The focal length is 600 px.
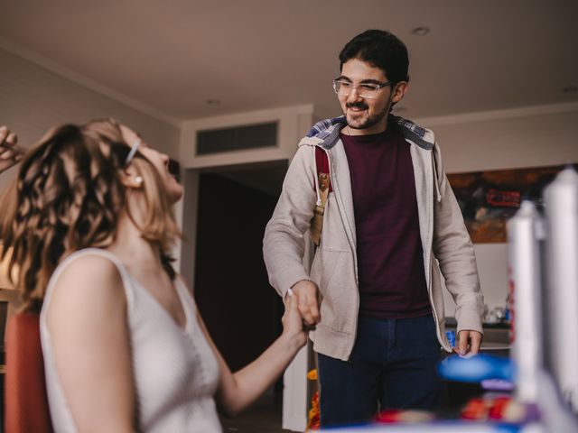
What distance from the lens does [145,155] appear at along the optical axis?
0.99 metres

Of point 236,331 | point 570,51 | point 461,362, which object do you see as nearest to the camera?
point 461,362

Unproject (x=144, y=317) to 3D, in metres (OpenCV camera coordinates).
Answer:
(-0.21, 0.15, 0.88)

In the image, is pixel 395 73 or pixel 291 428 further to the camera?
pixel 291 428

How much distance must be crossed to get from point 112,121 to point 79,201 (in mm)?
169

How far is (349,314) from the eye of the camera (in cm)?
156

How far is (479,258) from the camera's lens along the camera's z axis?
16.5 feet

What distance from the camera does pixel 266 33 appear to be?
384 cm

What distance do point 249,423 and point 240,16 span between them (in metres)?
3.33

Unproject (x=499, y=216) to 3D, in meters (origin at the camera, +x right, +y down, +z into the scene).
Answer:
(1.76, 0.00, 4.98)

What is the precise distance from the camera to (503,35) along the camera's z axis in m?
3.79

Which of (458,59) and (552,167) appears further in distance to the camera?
(552,167)

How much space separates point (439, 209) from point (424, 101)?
11.1 feet

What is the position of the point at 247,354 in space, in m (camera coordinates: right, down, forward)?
(-0.49, 1.62, 6.99)

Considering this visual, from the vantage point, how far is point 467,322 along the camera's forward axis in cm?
161

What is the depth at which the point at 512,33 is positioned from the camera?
3.77 m

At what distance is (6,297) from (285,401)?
93.0 inches

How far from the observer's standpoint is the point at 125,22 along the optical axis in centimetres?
374

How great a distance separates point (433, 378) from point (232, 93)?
3.73m

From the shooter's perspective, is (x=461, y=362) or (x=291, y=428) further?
(x=291, y=428)

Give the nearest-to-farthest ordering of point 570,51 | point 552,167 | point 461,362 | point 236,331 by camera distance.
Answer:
point 461,362 → point 570,51 → point 552,167 → point 236,331

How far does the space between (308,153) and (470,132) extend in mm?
3888

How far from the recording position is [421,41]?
3865 mm
